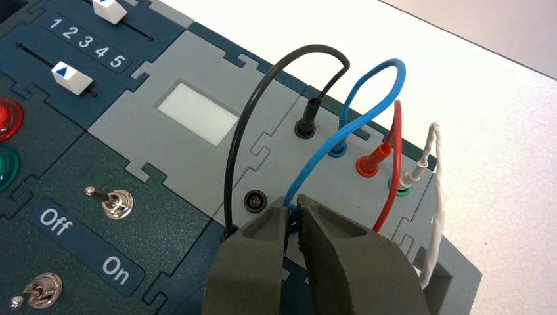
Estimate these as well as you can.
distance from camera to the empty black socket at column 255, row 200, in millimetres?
The depth is 164 mm.

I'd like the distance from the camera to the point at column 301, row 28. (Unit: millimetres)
Its depth is about 315 mm.

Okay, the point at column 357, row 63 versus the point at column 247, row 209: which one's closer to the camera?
The point at column 247, row 209 sits closer.

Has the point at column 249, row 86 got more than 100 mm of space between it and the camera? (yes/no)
Yes

